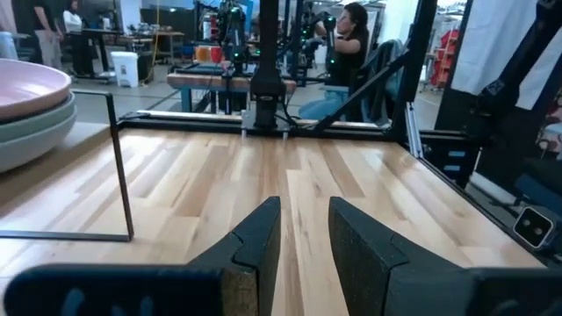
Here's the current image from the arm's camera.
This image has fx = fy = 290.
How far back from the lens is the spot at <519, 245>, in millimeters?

392

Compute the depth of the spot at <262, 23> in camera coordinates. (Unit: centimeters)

59.7

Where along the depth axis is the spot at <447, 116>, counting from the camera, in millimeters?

2977

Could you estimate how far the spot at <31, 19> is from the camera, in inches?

130.6

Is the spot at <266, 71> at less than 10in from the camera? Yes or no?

No.

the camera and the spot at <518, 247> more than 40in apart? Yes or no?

No.

